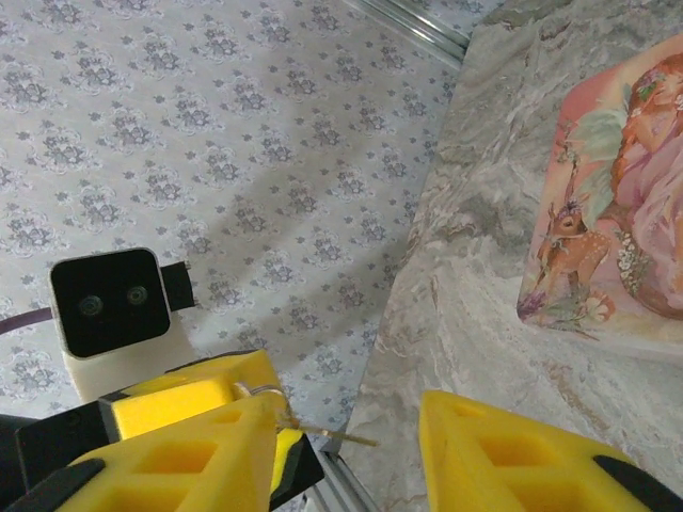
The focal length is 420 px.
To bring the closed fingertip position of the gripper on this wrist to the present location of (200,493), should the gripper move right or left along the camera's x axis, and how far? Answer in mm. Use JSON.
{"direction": "left", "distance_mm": 21}

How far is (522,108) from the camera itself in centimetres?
48.7

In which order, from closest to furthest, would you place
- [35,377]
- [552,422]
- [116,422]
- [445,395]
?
[445,395] → [116,422] → [552,422] → [35,377]

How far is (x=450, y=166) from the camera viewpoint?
0.59 m

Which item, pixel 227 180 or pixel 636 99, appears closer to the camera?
pixel 636 99

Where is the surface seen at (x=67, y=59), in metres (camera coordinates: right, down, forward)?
(-0.366, -0.263, 0.548)

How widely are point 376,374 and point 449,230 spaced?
0.23 meters

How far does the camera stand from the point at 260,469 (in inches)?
3.23

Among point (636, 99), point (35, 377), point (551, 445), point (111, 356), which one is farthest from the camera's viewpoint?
point (35, 377)

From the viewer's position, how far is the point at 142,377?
182mm

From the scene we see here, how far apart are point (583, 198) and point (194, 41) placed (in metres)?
0.58

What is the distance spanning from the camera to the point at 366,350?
0.70m

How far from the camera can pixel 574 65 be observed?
16.97 inches

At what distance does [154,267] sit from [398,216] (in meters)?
0.56

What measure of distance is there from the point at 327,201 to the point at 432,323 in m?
0.28

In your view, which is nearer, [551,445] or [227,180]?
[551,445]

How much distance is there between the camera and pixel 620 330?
0.21 metres

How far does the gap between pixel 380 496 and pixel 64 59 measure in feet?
2.25

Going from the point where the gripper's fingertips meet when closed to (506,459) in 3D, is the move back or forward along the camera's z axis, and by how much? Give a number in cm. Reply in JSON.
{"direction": "back", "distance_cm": 2.0}

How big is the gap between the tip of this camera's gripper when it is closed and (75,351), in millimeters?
131

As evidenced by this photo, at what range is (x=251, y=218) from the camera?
63.4 cm

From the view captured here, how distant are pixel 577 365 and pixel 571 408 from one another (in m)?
0.03

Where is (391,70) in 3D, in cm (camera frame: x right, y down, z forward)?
(8.3, -31.8, 71.1)

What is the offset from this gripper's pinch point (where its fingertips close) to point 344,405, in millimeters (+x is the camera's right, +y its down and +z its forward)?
(1, 213, 597)

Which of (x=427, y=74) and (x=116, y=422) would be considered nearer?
(x=116, y=422)

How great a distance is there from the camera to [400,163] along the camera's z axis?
2.357 feet

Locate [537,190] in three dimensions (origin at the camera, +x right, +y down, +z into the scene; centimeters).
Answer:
(19.7, -6.7, 42.0)
